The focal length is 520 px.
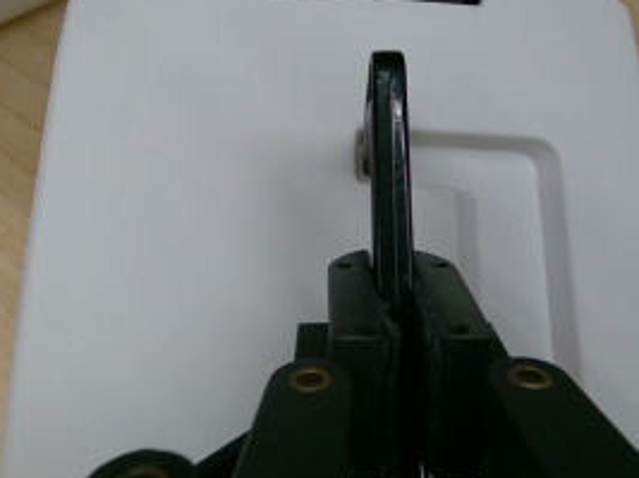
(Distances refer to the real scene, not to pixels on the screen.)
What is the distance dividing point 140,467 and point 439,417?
41 mm

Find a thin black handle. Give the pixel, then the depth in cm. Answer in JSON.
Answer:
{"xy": [388, 173], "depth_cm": 9.8}

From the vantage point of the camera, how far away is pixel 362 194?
0.177 meters

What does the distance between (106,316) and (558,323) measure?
0.481ft

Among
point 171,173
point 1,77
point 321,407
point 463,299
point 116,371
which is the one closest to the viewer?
point 321,407

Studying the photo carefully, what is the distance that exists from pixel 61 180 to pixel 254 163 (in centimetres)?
6.0

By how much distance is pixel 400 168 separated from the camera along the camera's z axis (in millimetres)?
99

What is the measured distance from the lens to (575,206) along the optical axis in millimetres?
184

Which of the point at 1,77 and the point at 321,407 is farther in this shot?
the point at 1,77

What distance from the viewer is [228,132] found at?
177 mm

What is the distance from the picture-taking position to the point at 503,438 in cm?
6.3

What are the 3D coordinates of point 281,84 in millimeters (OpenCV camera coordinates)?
(-13, -54, 184)

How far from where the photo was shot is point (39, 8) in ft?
0.710

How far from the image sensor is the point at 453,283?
91mm

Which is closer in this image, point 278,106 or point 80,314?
point 80,314

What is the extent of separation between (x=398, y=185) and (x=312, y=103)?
9.5 centimetres

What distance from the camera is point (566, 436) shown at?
0.057m

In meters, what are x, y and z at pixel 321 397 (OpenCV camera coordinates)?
(0.000, 0.020, 0.066)
